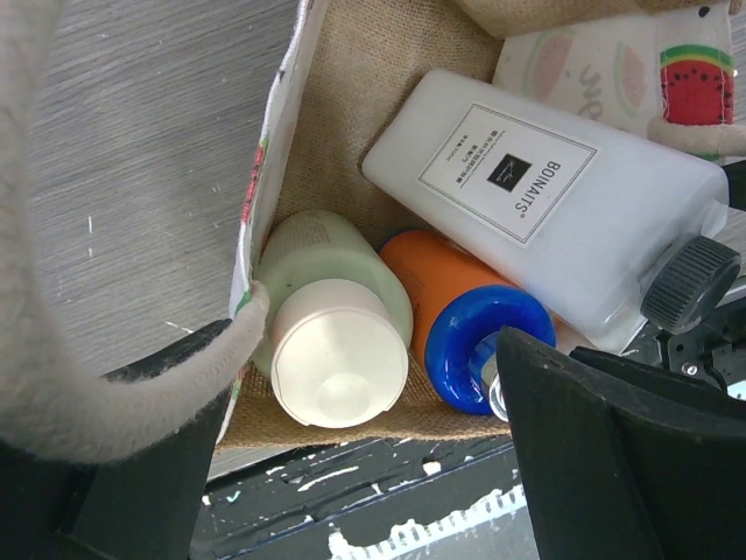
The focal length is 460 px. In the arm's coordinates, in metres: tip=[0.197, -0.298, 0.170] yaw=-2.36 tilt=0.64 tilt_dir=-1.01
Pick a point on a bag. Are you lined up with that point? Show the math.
Bag: pixel (356, 58)
Spot straight below the gripper: (364, 330)
Offset right in the image ≈ 0.016 m
Offset up in the image ≈ 0.112 m
Image right, in the arm's axes = (cos(yaw), sin(yaw)) = (cos(-2.36), sin(-2.36)) = (-0.710, -0.704)
Image up, in the arm's axes = (-sin(yaw), cos(yaw)) = (0.704, -0.710)
Move = offset right × image right + offset up × image up = 0.016 × (-0.710, -0.704) + 0.112 × (0.704, -0.710) = (0.067, -0.091) m
Goal = tip + move = (0.197, -0.298) + (0.067, -0.091) = (0.264, -0.389) m
Distance to move = √(0.067² + (-0.091)²) = 0.113 m
Lined up (within 0.02 m)? 0.113 ≥ 0.02, so no
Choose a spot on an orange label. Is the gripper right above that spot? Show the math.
Orange label: pixel (434, 268)
Spot straight below the gripper: (364, 330)
Offset right in the image ≈ 0.041 m
Offset up in the image ≈ 0.006 m
Image right, in the arm's axes = (cos(yaw), sin(yaw)) = (cos(-2.36), sin(-2.36)) = (-0.710, -0.704)
Image up, in the arm's axes = (-sin(yaw), cos(yaw)) = (0.704, -0.710)
Move = offset right × image right + offset up × image up = 0.041 × (-0.710, -0.704) + 0.006 × (0.704, -0.710) = (-0.025, -0.033) m
Goal = tip + move = (0.197, -0.298) + (-0.025, -0.033) = (0.172, -0.331) m
Distance to move = √((-0.025)² + (-0.033)²) = 0.041 m
Lined up (within 0.02 m)? 0.041 ≥ 0.02, so no
